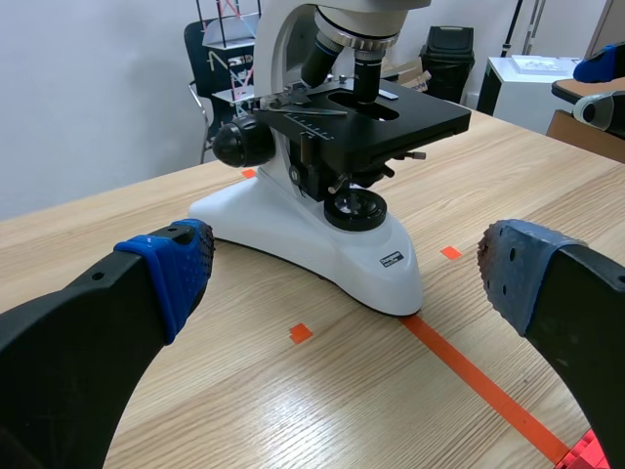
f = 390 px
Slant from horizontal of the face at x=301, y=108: 3 degrees
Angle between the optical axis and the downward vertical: 52 degrees
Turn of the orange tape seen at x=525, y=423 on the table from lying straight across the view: 56 degrees
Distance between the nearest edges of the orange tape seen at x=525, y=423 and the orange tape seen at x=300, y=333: 91mm
